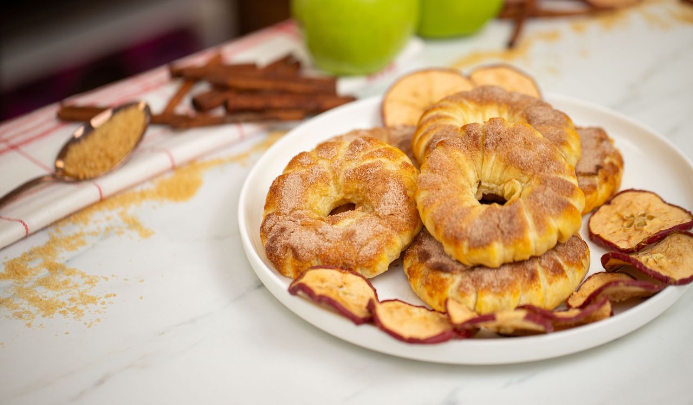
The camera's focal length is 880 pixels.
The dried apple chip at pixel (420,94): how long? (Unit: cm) Roughly 5.7 cm
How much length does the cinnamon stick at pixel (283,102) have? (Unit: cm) Roughly 8.7 cm
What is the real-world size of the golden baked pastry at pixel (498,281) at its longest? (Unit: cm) Roughly 8.6 cm
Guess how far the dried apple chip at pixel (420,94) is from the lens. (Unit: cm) Roughly 56.1 cm
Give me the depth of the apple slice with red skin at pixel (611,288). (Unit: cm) Roughly 40.9 cm
